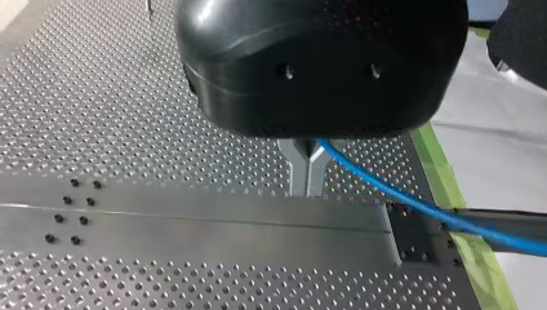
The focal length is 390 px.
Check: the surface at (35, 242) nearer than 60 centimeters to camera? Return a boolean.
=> True
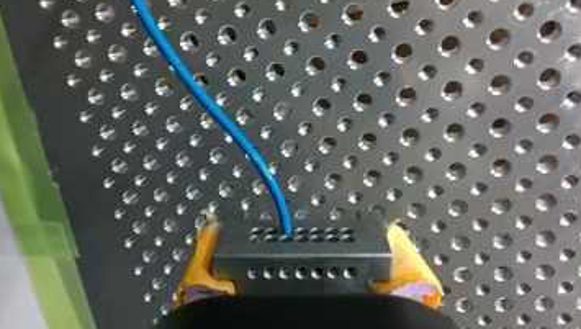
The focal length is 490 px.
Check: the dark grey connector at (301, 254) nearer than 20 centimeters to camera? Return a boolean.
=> True
